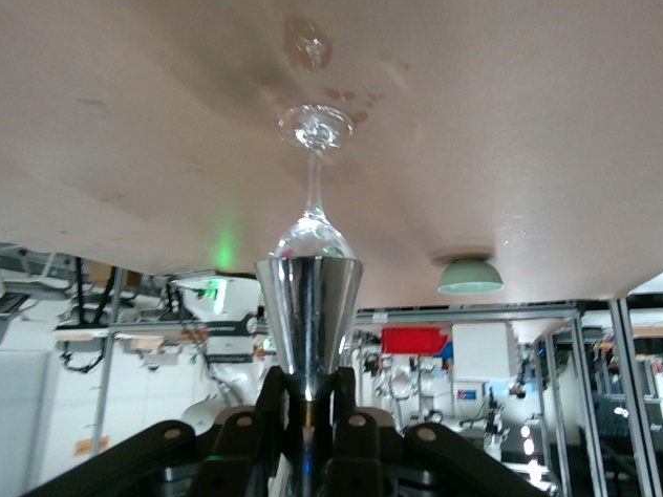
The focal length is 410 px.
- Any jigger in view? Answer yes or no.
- Yes
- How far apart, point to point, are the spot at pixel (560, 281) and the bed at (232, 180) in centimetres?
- Can't see any bed
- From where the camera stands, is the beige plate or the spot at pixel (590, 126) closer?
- Not visible
